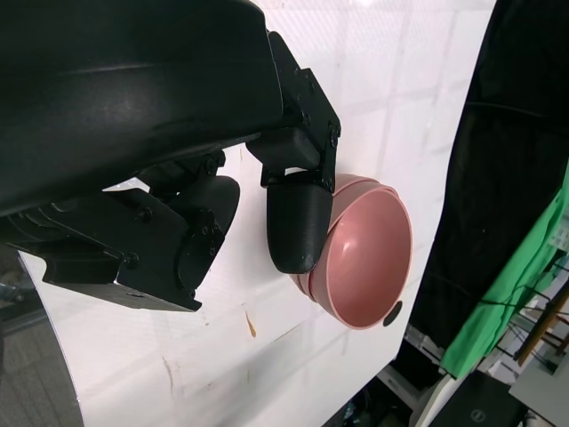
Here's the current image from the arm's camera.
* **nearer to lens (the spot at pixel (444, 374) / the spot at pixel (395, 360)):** the spot at pixel (444, 374)
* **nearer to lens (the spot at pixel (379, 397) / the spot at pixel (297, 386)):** the spot at pixel (297, 386)
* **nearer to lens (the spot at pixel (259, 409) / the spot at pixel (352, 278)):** the spot at pixel (352, 278)
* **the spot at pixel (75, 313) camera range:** 23.8 cm
